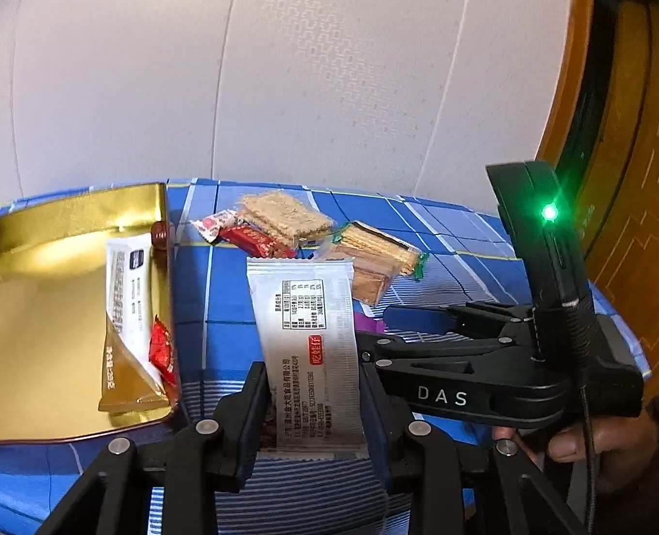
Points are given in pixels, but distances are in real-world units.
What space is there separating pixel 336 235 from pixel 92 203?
28.5cm

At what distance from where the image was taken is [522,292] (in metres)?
0.349

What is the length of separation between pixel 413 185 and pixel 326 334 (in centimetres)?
52.5

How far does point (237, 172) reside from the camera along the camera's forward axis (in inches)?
18.28

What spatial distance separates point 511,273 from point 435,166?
0.918ft

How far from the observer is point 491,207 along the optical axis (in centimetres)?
66.8

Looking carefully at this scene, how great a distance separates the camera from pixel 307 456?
0.100 meters

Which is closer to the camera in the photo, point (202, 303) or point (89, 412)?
point (89, 412)

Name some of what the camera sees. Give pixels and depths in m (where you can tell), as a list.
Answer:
- gold-and-white pouch [127,321]: 0.166 m
- gold box [23,321]
- red sweet [162,348]: 0.151 m
- blue striped cloth [216,302]: 0.224 m
- white packet [309,341]: 0.118 m

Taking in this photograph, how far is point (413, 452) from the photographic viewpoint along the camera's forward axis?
6.9 centimetres

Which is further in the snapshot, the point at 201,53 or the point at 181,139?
the point at 181,139

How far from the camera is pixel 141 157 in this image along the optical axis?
1.277ft

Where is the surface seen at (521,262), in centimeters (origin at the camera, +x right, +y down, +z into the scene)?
(32.7, -1.4, 43.0)

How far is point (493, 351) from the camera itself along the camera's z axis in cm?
11.1

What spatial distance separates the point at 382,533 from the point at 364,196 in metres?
0.450

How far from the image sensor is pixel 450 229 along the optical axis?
1.483ft

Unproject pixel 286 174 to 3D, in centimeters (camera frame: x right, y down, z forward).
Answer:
(-7.2, -16.1, 49.3)

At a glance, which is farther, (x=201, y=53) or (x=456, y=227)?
(x=456, y=227)
